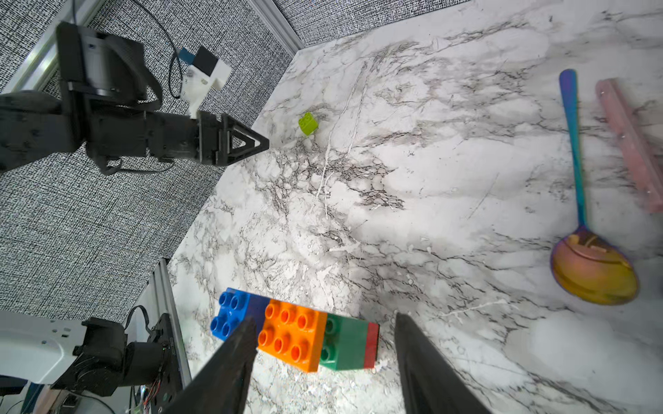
- Interpolating halfway from the orange block at [292, 336] toward the spoon at [578, 179], is the new point to the left or right of where you started?
= right
- With zero at the image's left edge, would a horizontal ruler reading at the spoon at [578, 179] exceed one at the orange block at [292, 336]?
= yes
